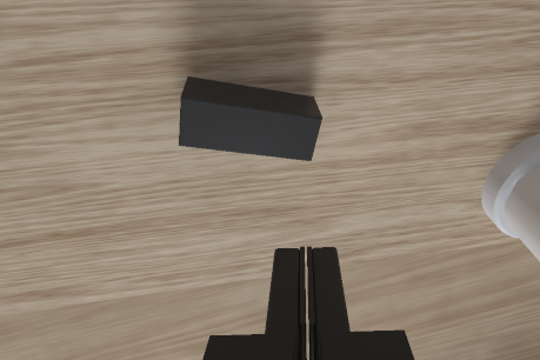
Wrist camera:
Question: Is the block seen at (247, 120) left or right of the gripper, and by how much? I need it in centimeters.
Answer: 2.9 centimetres to the left

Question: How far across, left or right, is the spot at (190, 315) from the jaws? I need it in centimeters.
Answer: 9.9 centimetres to the left

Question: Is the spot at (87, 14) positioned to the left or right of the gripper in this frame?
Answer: left

